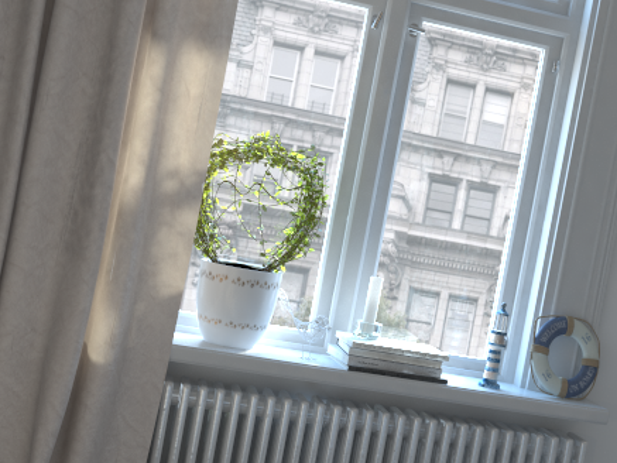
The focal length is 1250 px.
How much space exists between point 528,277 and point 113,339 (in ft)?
3.92

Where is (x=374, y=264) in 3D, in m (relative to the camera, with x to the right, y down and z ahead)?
(0.19, 0.09, 3.49)

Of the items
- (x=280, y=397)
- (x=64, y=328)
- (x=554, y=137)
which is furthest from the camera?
(x=554, y=137)

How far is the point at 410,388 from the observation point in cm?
323

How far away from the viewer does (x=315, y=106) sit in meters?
3.48

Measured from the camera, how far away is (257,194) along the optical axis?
336 centimetres

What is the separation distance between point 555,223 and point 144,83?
120cm

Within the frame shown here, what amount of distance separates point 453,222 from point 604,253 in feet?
1.43

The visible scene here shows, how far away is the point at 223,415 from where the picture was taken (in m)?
3.36

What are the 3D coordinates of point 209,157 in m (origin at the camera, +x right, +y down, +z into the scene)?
(-0.24, -0.18, 3.11)

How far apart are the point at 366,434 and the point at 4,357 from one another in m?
0.92

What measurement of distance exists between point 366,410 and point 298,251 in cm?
46

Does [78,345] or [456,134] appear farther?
[456,134]

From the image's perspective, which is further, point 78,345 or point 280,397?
point 280,397

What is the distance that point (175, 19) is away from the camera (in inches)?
120

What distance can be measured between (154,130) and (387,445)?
1.04 meters

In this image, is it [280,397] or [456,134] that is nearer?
[280,397]

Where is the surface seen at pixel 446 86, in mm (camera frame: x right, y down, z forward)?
(390, -408, 3519)

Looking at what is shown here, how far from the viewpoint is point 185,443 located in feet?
11.0

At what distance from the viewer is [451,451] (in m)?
3.37

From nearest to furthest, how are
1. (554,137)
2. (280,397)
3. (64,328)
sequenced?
(64,328), (280,397), (554,137)

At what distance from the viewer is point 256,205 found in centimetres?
335

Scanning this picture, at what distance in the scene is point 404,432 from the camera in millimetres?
3318
